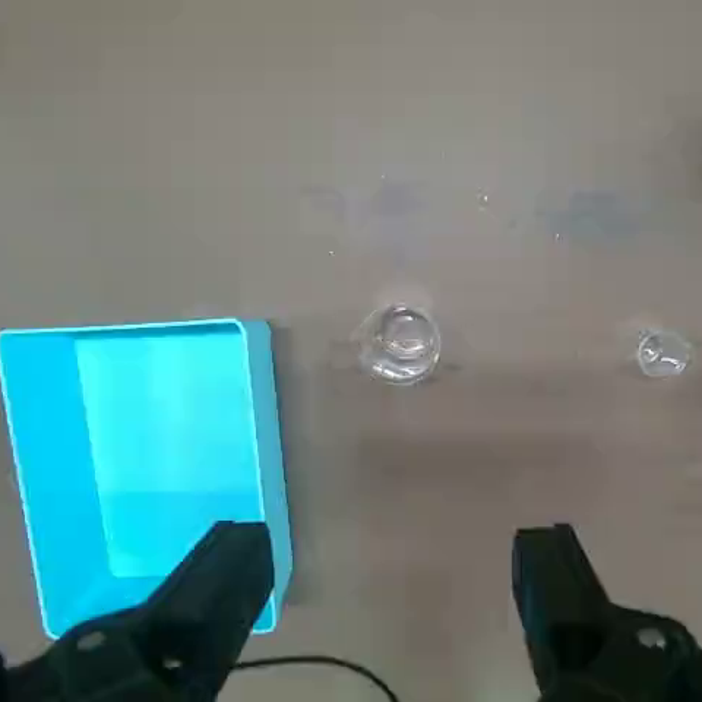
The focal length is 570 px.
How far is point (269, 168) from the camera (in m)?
0.60
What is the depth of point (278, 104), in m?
0.59
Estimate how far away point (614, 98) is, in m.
0.58
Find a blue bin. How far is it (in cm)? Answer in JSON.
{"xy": [261, 439], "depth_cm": 57.2}
